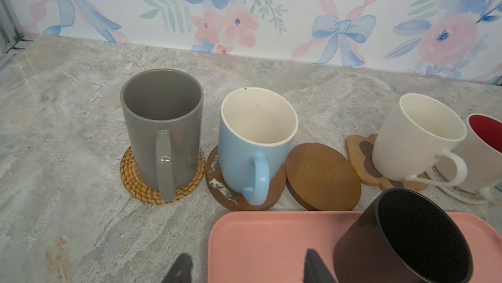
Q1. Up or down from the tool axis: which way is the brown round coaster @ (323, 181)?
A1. down

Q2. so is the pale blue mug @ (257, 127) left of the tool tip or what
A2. Nope.

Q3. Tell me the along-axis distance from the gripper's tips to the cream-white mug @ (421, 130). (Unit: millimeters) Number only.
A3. 203

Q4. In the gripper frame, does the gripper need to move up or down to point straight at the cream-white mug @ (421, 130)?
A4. down

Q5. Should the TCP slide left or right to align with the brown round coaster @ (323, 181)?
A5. right

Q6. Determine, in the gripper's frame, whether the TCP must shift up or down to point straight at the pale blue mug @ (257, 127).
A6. down

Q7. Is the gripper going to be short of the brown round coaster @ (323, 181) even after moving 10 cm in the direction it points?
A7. Yep.

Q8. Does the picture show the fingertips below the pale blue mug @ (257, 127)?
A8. Yep.

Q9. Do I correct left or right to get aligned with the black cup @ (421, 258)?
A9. right

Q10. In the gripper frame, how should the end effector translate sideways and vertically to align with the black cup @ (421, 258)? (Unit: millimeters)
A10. right: 182, down: 143

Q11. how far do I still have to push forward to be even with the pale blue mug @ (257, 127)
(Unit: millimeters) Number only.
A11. 219

